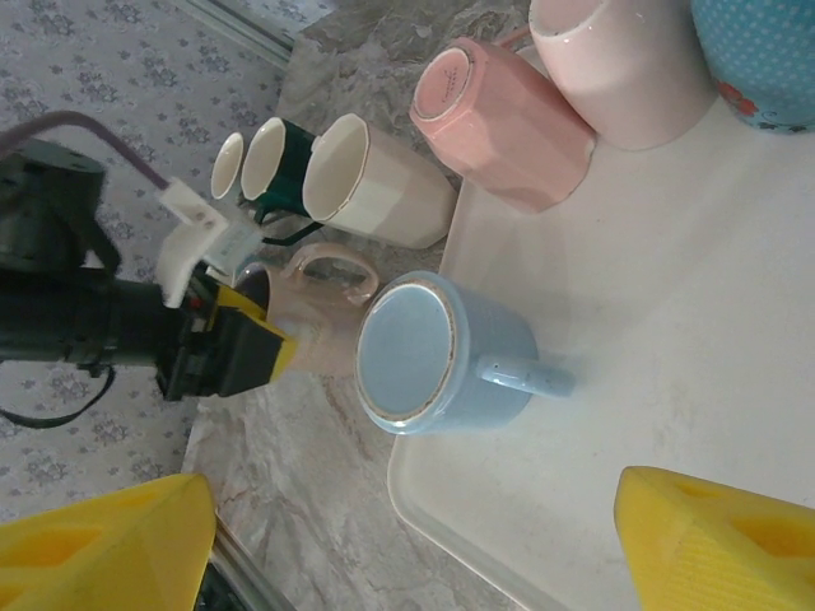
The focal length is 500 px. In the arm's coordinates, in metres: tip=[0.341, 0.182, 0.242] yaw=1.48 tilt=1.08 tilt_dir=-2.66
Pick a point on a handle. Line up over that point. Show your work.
Handle: pixel (530, 376)
Spot straight below the gripper: (745, 498)
Offset right in the picture ≈ -0.070 m
Offset up in the picture ≈ 0.063 m
Picture right, in the arm's axes = (cos(yaw), sin(yaw)) = (cos(1.48), sin(1.48)) = (0.091, 0.996)
Picture up, in the arm's axes = (-sin(yaw), cos(yaw)) = (-0.996, 0.091)
Move = offset right × picture right + offset up × picture up = -0.070 × (0.091, 0.996) + 0.063 × (-0.996, 0.091) = (-0.069, -0.064) m
Goal = tip + move = (0.341, 0.182) + (-0.069, -0.064) = (0.272, 0.118) m
Distance to move = √((-0.069)² + (-0.064)²) = 0.094 m
Already lined up (within 0.02 m)? 0.094 ≥ 0.02, so no
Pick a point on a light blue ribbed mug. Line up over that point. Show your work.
Light blue ribbed mug: pixel (448, 362)
Spot straight below the gripper: (745, 498)
Offset right in the picture ≈ -0.107 m
Offset up in the picture ≈ 0.076 m
Picture right, in the arm's axes = (cos(yaw), sin(yaw)) = (cos(1.48), sin(1.48)) = (0.091, 0.996)
Picture up, in the arm's axes = (-sin(yaw), cos(yaw)) = (-0.996, 0.091)
Move = offset right × picture right + offset up × picture up = -0.107 × (0.091, 0.996) + 0.076 × (-0.996, 0.091) = (-0.085, -0.100) m
Goal = tip + move = (0.341, 0.182) + (-0.085, -0.100) = (0.256, 0.082) m
Distance to move = √((-0.085)² + (-0.100)²) = 0.131 m
Already lined up (within 0.02 m)? 0.131 ≥ 0.02, so no
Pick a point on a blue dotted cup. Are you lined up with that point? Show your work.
Blue dotted cup: pixel (757, 41)
Spot straight below the gripper: (745, 498)
Offset right in the picture ≈ 0.068 m
Offset up in the picture ≈ 0.176 m
Picture right, in the arm's axes = (cos(yaw), sin(yaw)) = (cos(1.48), sin(1.48)) = (0.091, 0.996)
Picture up, in the arm's axes = (-sin(yaw), cos(yaw)) = (-0.996, 0.091)
Move = offset right × picture right + offset up × picture up = 0.068 × (0.091, 0.996) + 0.176 × (-0.996, 0.091) = (-0.169, 0.084) m
Goal = tip + move = (0.341, 0.182) + (-0.169, 0.084) = (0.172, 0.266) m
Distance to move = √((-0.169)² + 0.084²) = 0.189 m
Lined up (within 0.02 m)? 0.189 ≥ 0.02, so no
